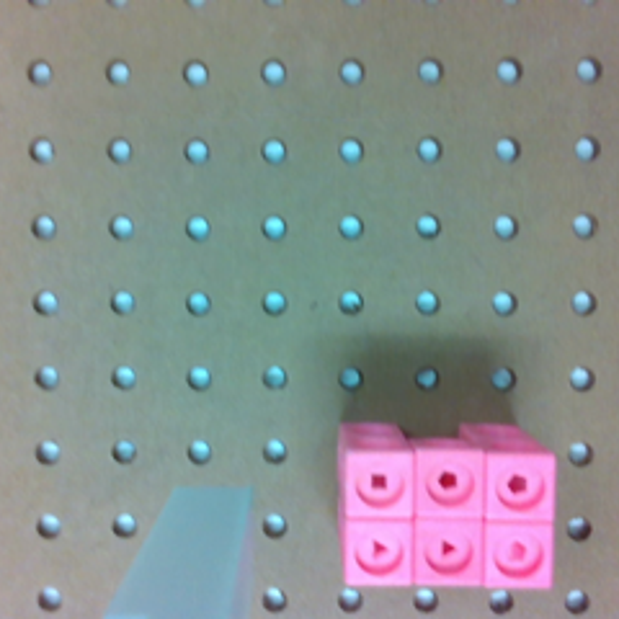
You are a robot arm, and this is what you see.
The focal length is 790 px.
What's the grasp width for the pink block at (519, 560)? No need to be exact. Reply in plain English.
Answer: It measures about 0.02 meters.
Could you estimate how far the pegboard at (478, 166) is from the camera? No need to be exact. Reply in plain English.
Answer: It's roughly 0.26 meters from the lens.
